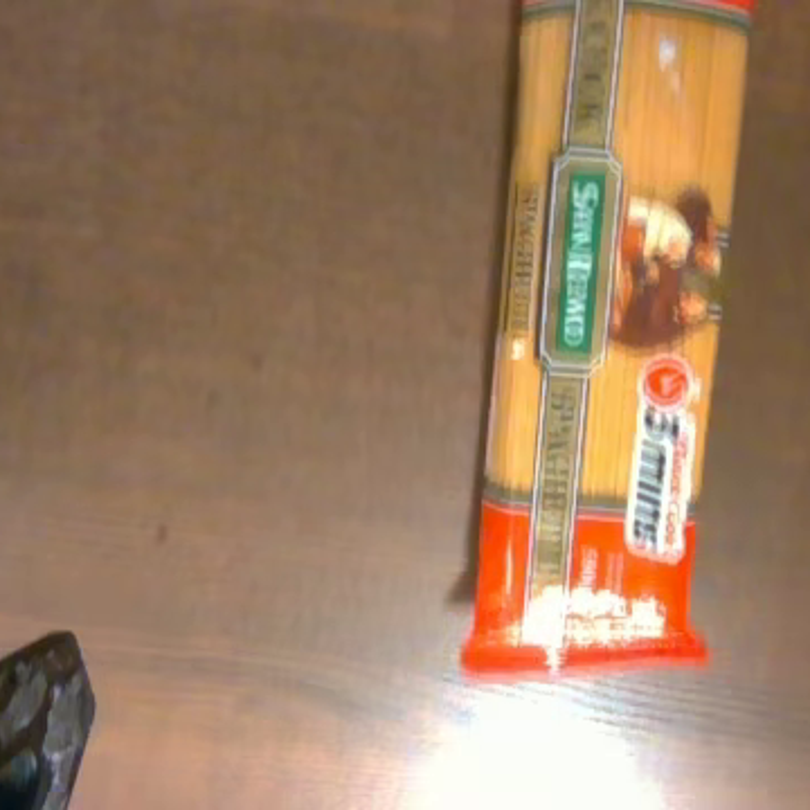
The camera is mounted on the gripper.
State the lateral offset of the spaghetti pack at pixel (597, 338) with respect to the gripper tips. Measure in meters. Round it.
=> 0.04 meters to the right
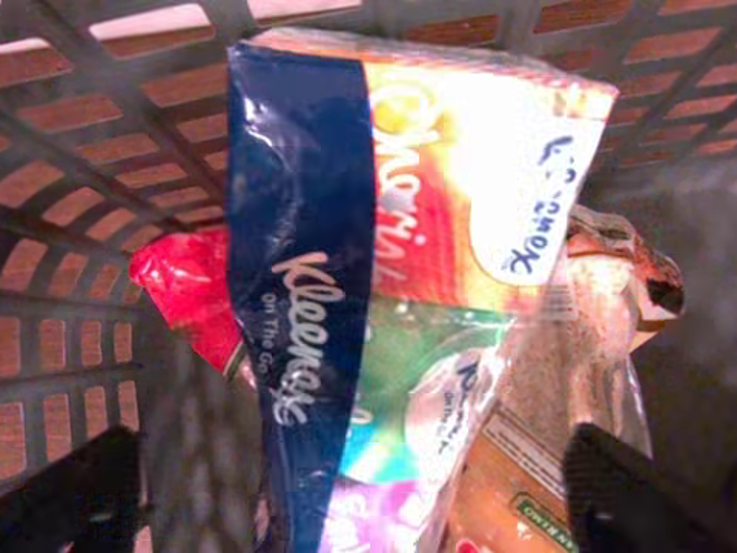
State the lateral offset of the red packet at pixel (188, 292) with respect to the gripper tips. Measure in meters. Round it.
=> 0.08 meters to the left
